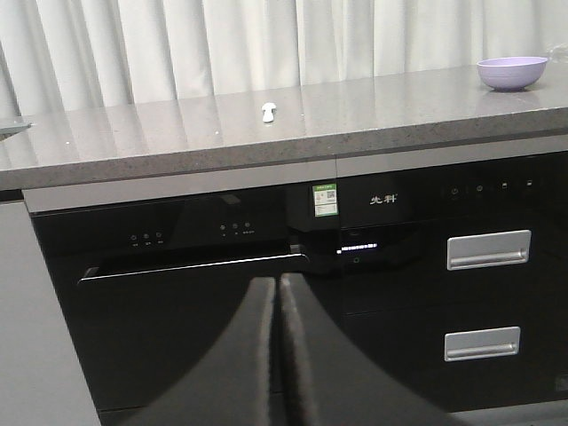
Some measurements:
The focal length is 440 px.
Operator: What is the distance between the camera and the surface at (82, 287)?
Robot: About 888 mm
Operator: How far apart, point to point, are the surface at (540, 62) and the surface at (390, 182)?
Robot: About 392 mm
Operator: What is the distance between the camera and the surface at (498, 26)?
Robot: About 1336 mm
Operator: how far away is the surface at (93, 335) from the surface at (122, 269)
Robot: About 174 mm
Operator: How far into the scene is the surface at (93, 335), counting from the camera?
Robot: About 934 mm
